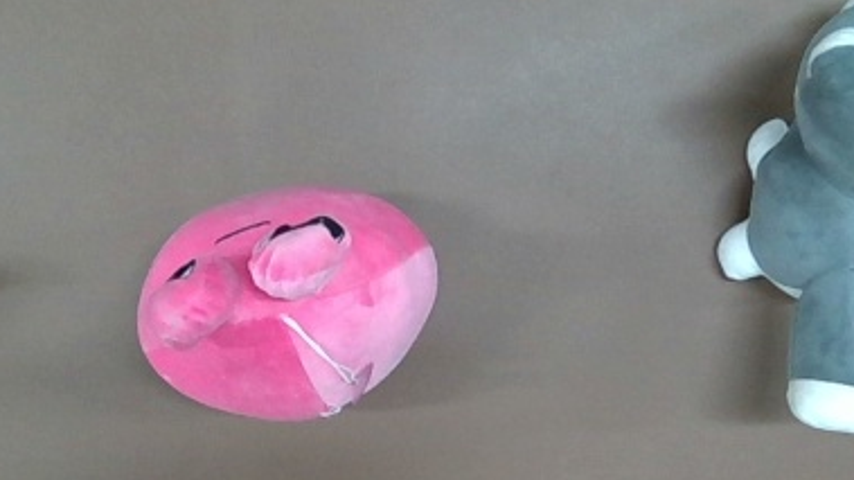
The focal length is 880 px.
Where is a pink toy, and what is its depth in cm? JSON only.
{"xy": [285, 300], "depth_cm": 47.9}
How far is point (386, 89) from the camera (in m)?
0.610
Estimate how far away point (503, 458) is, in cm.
65.4
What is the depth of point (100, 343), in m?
0.645
